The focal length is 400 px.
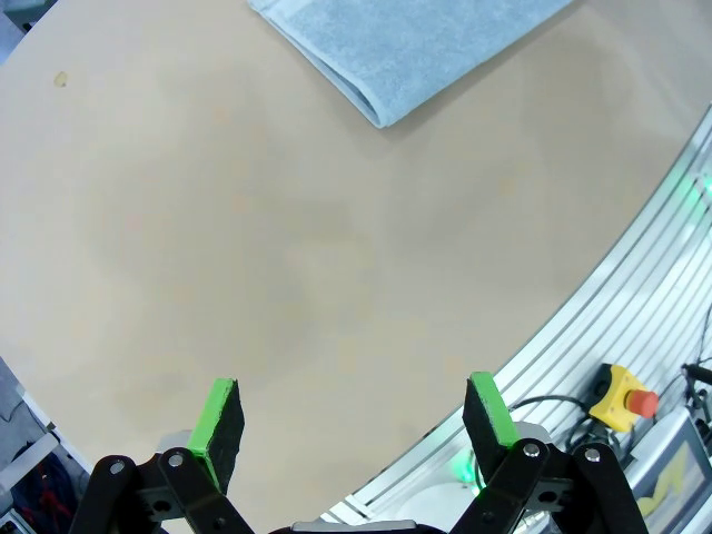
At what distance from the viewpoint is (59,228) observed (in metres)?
0.303

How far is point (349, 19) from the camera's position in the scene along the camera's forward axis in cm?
31.0

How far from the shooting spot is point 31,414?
41.79 inches

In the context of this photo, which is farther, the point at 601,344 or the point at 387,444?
the point at 601,344

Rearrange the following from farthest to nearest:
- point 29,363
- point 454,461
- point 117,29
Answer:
point 454,461 > point 29,363 > point 117,29

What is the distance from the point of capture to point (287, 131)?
0.316 meters

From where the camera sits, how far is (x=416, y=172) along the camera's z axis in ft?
1.077

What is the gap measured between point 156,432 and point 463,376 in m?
0.290

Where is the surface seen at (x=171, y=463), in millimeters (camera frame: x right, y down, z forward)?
(-47, 49, 90)

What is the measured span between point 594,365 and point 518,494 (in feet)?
1.797

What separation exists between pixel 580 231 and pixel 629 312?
0.278 metres

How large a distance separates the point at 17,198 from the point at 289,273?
29.2cm

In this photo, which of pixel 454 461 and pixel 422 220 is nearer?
pixel 422 220

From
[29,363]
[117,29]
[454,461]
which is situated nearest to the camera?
[117,29]

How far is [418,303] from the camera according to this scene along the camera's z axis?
0.339m

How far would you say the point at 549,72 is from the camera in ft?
1.082

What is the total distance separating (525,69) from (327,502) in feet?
1.500

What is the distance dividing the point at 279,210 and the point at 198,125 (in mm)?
103

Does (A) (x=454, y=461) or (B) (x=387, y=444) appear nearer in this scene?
(B) (x=387, y=444)

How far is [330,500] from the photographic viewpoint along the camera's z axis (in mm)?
349

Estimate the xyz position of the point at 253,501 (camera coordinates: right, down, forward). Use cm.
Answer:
(-9.8, 22.1, 34.3)

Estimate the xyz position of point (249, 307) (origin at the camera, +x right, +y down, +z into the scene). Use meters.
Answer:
(-0.086, 0.028, 0.326)

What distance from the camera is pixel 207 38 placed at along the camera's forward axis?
300 mm
